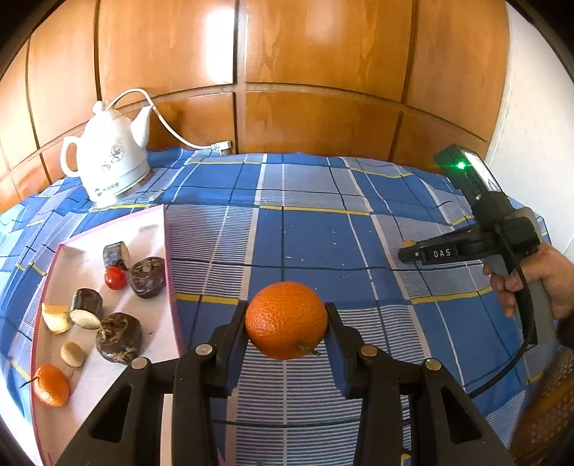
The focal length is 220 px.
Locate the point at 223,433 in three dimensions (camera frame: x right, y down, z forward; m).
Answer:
(-0.044, 0.131, 0.113)

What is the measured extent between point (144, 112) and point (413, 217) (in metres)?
0.51

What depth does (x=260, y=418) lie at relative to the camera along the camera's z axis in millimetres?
124

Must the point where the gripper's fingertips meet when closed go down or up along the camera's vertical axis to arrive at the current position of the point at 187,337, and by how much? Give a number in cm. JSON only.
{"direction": "down", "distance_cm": 4.0}

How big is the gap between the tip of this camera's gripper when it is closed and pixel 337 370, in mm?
62

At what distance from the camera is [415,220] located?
31.9 centimetres

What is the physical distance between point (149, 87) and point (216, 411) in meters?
0.60

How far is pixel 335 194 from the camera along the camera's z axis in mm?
351

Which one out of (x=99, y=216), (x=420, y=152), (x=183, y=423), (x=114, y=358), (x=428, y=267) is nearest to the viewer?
(x=183, y=423)

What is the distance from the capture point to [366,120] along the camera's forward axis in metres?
0.43

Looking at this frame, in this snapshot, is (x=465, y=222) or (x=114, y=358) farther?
(x=465, y=222)

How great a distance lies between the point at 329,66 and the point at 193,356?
52.4 centimetres

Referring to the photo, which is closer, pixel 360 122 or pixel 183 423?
pixel 183 423

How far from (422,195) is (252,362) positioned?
0.43 m

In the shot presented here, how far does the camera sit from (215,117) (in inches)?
16.44

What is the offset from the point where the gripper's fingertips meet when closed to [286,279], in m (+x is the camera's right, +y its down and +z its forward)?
(0.002, -0.005, 0.093)

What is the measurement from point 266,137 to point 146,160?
0.892 ft

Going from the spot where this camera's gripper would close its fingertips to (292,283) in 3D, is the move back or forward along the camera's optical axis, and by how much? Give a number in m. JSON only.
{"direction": "back", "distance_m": 0.026}

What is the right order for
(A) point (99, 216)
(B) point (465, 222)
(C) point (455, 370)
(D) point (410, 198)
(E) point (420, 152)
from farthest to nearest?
(E) point (420, 152) > (D) point (410, 198) > (B) point (465, 222) > (A) point (99, 216) > (C) point (455, 370)

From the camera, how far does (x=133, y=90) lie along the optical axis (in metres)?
0.32

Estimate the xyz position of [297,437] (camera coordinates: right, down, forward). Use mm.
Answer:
(8, 133, 115)

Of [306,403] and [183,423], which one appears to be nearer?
[183,423]

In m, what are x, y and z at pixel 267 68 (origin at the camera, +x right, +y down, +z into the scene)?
(-0.038, -0.379, 0.344)

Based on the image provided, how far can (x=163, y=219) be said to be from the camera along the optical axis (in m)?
0.23

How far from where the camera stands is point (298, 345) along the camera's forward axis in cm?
8.8

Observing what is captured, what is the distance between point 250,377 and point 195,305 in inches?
3.31

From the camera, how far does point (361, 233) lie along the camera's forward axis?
0.28 m
